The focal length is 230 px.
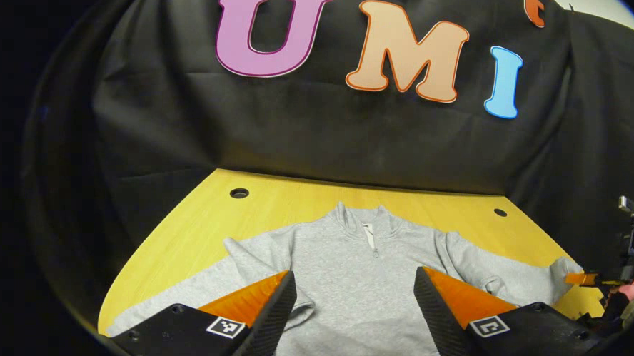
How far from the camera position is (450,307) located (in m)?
0.081

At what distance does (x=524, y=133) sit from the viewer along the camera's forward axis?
1.787 feet

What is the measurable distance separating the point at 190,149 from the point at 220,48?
1.213 feet

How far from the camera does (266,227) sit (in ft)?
1.618

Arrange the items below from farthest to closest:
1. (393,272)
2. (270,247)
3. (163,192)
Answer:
(163,192) > (270,247) > (393,272)

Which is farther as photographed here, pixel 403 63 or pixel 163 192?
pixel 163 192

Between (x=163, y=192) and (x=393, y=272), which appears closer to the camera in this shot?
(x=393, y=272)

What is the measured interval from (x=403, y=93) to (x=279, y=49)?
368 millimetres

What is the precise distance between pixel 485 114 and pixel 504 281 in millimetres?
561

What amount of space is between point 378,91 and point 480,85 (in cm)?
32.8

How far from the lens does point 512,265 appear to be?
1.060 feet

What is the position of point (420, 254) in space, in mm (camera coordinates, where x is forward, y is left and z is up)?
(411, -208, -182)

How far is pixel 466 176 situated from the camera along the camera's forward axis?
2.187 feet

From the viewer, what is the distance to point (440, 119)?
0.586m

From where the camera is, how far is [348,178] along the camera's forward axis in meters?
0.721

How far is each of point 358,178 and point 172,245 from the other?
1.874ft

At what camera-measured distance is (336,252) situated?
1.403ft

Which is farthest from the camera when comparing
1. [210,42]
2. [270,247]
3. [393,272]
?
[210,42]

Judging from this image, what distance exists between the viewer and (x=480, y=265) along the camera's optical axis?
1.178 ft

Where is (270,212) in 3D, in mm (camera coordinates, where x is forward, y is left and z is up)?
(550, 117, -97)

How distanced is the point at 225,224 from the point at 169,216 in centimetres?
16.2

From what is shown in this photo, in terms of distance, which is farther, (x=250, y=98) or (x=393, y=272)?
(x=250, y=98)

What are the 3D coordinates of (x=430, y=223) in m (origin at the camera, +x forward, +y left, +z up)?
(0.542, -0.296, -0.141)
